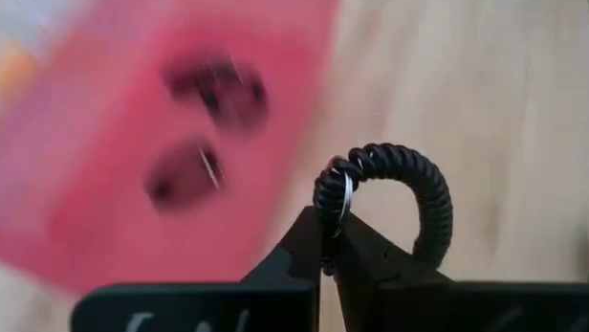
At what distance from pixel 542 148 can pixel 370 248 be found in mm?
226

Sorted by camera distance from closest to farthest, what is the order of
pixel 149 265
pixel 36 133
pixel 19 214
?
pixel 149 265 < pixel 19 214 < pixel 36 133

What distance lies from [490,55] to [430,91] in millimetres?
65

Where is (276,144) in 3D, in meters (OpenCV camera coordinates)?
(-0.014, -0.016, 0.243)

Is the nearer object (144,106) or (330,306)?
(330,306)

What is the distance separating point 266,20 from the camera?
0.29 meters

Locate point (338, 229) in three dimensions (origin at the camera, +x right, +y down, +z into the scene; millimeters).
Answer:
(13, 18, 89)

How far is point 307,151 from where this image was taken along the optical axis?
239 mm

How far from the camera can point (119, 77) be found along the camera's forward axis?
28.3 centimetres

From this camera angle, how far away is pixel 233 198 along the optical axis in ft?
0.76

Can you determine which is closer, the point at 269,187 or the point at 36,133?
the point at 269,187

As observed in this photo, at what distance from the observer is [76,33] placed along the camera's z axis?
0.31 meters

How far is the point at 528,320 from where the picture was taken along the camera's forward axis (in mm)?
36

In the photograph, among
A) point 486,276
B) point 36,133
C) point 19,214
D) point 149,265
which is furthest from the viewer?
point 36,133

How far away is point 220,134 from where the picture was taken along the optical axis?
0.25 m

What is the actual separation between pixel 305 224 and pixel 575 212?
0.725 ft

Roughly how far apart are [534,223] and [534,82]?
0.12 meters

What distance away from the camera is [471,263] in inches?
7.85

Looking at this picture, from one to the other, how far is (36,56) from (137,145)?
15.6 cm

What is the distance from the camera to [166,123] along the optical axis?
0.26 metres

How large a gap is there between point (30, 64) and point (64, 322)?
0.24 metres

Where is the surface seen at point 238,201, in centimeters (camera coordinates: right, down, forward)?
(-4.1, 2.6, 22.9)

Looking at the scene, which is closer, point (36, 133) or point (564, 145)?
point (564, 145)
